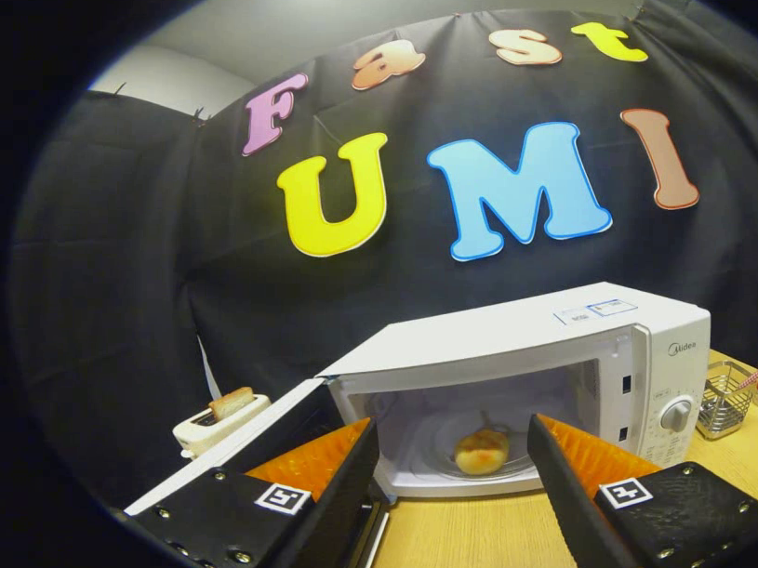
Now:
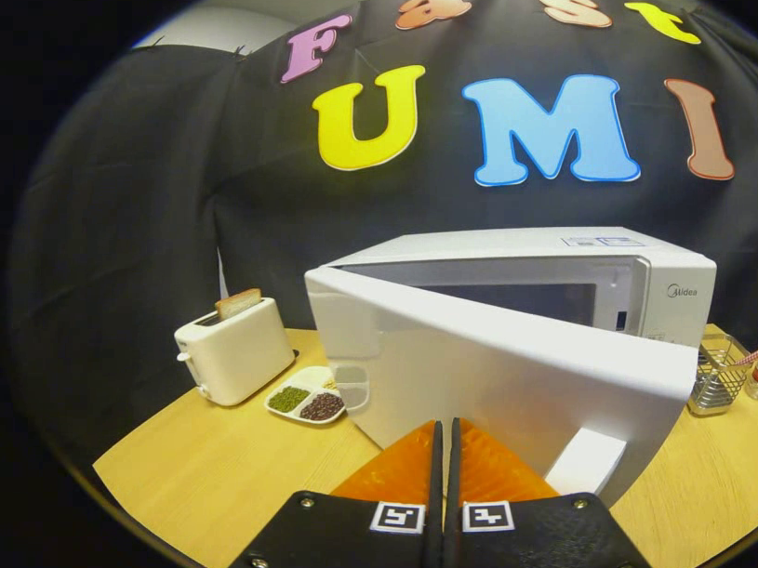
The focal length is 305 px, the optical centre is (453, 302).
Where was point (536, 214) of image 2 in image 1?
[515, 281]
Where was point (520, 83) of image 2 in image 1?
[483, 142]
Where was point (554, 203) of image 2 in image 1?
[532, 266]
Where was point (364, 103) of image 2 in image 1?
[329, 179]
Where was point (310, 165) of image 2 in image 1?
[282, 251]
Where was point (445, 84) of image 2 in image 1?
[409, 150]
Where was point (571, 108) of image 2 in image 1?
[536, 163]
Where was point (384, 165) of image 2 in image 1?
[358, 248]
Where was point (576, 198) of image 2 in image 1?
[553, 258]
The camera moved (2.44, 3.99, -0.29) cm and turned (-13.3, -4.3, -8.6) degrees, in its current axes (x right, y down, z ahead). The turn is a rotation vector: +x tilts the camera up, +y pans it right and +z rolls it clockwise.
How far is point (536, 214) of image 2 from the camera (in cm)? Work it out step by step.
In image 1: (515, 281)
Lens distortion: too large to triangulate
Depth by eye ≈ 58.2 cm
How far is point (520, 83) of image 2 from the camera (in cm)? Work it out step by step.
In image 1: (483, 142)
Lens distortion: too large to triangulate
Depth by eye ≈ 47.7 cm
